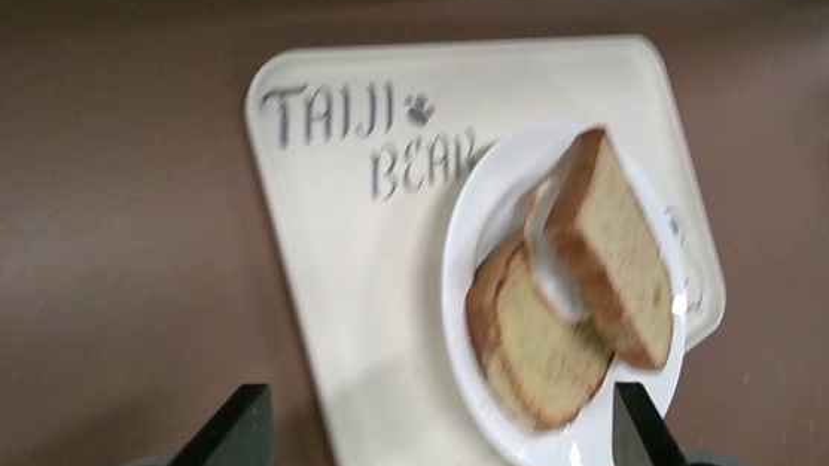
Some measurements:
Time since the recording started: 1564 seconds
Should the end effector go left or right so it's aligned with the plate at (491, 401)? right
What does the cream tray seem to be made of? Smooth plastic, it seems
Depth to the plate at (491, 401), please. roughly 31.4 cm
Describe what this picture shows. Slices of bread sit in a white dish on a cream tray printed with dark lettering, on a brown surface, with dark gripper fingers at the bottom edge.
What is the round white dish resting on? The round white dish is resting on a cream tray with rounded corners.
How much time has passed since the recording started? 1564 seconds
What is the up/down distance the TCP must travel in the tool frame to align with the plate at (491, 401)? down 7.4 cm
